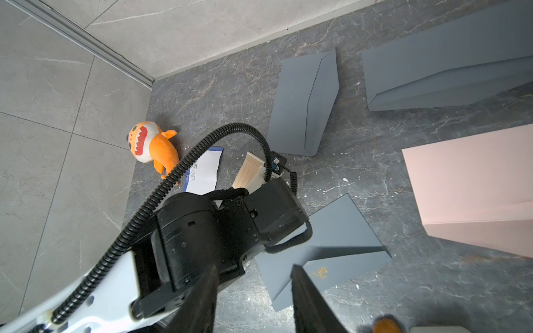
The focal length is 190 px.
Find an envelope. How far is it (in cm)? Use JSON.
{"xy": [343, 252], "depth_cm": 31.6}
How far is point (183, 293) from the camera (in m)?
0.128
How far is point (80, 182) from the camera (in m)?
0.611
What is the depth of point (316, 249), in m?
0.337
